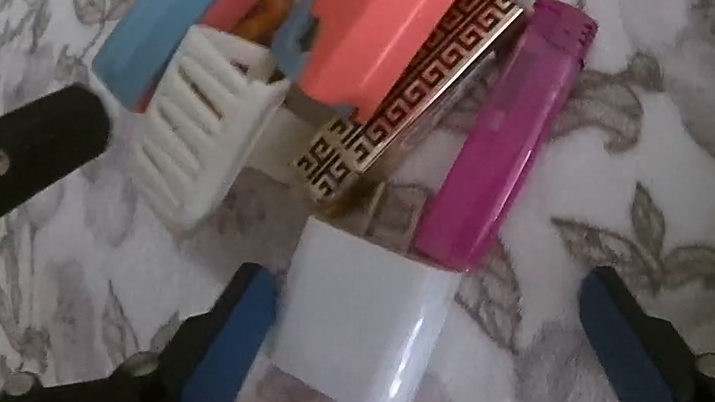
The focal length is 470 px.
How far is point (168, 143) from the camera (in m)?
0.111
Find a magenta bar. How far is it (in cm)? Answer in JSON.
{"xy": [462, 218], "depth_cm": 12.3}
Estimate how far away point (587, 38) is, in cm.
12.6
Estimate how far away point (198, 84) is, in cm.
10.8
